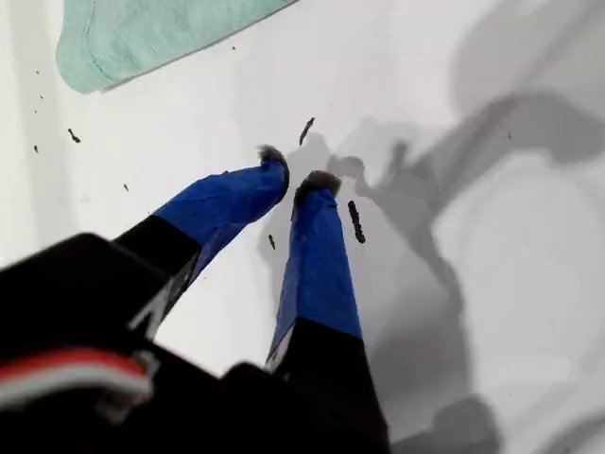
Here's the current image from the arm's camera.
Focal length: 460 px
What depth would a depth sensor at the camera report for the surface at <366, 225>?
(1) 39cm
(2) 18cm
(3) 4cm
(4) 9cm
Answer: (2) 18cm
Could you estimate how far the surface at <481, 218> is from the camera?
(1) 4cm
(2) 16cm
(3) 8cm
Answer: (2) 16cm
What depth would a depth sensor at the camera report for the surface at <202, 30>?
(1) 5cm
(2) 9cm
(3) 19cm
Answer: (3) 19cm
Could you work out the distance between the surface at <561, 406> and the surface at <202, 30>?
(1) 14cm
(2) 20cm
(3) 28cm
(4) 10cm
Answer: (2) 20cm
So how far away from us is the surface at <348, 179> in this picture?
(1) 45cm
(2) 18cm
(3) 29cm
(4) 12cm
Answer: (2) 18cm
